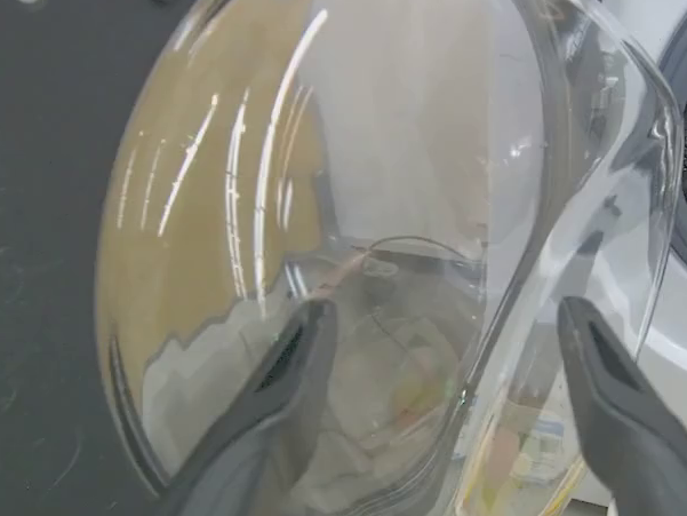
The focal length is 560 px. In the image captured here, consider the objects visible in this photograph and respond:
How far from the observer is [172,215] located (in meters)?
0.186

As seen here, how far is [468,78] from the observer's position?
0.206m

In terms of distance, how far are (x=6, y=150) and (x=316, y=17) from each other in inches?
3.84

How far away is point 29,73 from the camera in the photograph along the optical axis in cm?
16.1

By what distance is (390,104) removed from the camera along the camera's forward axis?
198 mm

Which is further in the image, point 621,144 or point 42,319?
point 621,144

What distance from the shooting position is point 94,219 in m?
0.178

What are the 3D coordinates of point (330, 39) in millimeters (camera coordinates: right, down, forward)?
(-4, -72, 193)

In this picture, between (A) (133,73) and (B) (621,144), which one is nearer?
(A) (133,73)

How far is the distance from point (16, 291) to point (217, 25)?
9.7 cm

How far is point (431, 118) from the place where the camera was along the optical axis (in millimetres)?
202

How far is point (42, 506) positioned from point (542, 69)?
0.229 meters

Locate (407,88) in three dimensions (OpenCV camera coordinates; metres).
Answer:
(0.023, -0.060, 0.200)

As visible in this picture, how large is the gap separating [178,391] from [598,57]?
0.678 ft

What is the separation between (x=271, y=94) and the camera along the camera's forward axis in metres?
0.190

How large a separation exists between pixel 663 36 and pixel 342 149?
0.345 m

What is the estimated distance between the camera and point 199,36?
186 millimetres

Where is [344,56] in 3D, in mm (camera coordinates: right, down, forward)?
(1, -67, 194)

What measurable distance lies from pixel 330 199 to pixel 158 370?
78 millimetres

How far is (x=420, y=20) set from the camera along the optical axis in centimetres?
20.0
